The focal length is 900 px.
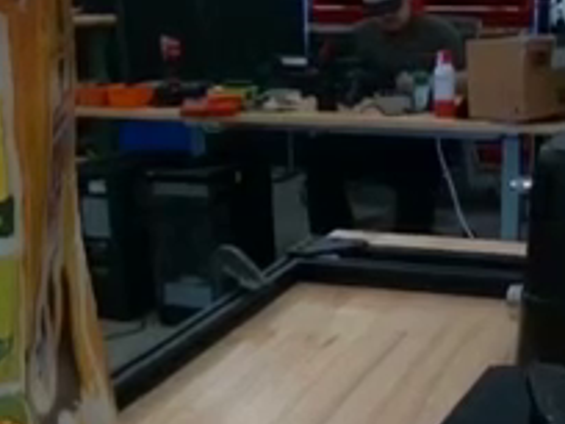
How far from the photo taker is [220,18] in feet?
16.64

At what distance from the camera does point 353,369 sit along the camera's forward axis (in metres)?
0.63

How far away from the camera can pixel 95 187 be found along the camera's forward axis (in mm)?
3467

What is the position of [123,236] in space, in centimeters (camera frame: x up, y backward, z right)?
(-9.6, -344.9, -56.1)

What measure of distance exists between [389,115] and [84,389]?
2.80 metres

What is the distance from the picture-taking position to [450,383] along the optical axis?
59.4cm

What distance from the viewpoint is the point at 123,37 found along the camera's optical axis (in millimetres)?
5053

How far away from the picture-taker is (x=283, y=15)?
4.98 metres

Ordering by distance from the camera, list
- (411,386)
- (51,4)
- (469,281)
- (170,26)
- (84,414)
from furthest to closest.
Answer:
(170,26)
(469,281)
(411,386)
(84,414)
(51,4)

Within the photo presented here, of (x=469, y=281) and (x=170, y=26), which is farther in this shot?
(x=170, y=26)

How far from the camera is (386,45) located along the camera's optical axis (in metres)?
3.31

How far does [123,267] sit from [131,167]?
1.209ft

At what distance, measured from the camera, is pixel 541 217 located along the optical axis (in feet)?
1.84

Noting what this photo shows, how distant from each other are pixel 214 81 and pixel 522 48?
1.65 metres

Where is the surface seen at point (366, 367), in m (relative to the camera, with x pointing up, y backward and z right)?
(-0.110, -0.633, 0.061)

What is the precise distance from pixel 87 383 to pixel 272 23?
472.7 centimetres

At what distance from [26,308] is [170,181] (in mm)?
3029

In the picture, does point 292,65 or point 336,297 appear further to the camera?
point 292,65

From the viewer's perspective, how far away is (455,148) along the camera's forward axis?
3.33m

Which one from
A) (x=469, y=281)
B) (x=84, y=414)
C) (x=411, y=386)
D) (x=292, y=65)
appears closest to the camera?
(x=84, y=414)

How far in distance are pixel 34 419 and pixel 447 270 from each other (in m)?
0.53

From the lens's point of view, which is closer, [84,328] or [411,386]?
[84,328]

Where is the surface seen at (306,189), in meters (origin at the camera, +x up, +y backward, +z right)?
(0.088, -3.734, 0.109)
